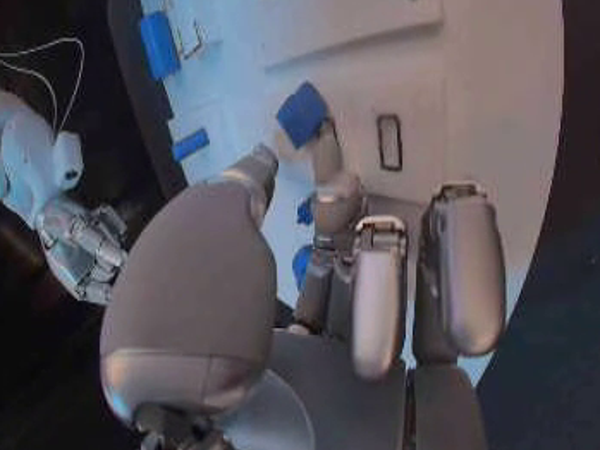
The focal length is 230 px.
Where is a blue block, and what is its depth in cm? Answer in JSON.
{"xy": [157, 33], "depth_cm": 20.0}
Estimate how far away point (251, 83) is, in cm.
15.9
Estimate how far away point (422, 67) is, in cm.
8.0
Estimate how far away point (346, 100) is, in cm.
11.1
